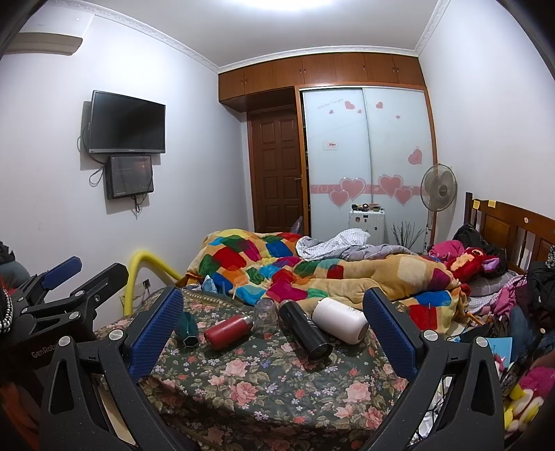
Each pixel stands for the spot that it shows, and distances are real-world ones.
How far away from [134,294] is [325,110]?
8.486ft

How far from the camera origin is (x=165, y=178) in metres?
1.702

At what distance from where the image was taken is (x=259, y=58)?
6.850ft

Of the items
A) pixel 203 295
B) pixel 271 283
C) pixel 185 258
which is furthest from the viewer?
pixel 185 258

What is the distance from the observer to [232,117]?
2.802 meters

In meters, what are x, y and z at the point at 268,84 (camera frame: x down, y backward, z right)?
(-1.767, -2.178, -0.024)

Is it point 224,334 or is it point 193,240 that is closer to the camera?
point 224,334

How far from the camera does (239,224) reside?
3117mm

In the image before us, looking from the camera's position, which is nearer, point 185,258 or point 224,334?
point 224,334

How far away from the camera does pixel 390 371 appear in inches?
13.60

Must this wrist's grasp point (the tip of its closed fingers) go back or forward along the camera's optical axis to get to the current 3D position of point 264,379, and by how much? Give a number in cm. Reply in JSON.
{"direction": "forward", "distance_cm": 25.6}

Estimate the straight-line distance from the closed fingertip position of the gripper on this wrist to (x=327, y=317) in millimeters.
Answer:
419

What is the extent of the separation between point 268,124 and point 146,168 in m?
2.129

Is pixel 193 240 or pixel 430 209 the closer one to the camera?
pixel 430 209

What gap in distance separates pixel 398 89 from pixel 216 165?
2.402 metres

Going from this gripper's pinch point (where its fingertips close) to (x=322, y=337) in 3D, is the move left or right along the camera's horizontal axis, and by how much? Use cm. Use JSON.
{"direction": "right", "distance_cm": 11.4}

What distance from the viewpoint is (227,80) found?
91.32 inches

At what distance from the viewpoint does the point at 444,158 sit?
159.5 centimetres

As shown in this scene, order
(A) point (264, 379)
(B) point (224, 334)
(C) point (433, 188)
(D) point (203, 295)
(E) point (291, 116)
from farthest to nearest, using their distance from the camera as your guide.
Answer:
(E) point (291, 116) → (C) point (433, 188) → (D) point (203, 295) → (B) point (224, 334) → (A) point (264, 379)

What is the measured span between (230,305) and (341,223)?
183.2cm

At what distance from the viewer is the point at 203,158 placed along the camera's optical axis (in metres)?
2.247

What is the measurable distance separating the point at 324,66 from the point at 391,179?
153.6 cm

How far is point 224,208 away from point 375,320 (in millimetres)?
2715

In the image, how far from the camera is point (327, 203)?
2354 mm

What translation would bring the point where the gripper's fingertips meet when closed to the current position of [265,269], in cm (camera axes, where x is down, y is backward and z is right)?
(17.8, -100.7, -3.0)

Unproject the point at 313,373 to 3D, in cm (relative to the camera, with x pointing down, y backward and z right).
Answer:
(31.5, -38.9, 9.5)

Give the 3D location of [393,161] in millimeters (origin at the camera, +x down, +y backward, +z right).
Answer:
(-745, -1982, 1336)
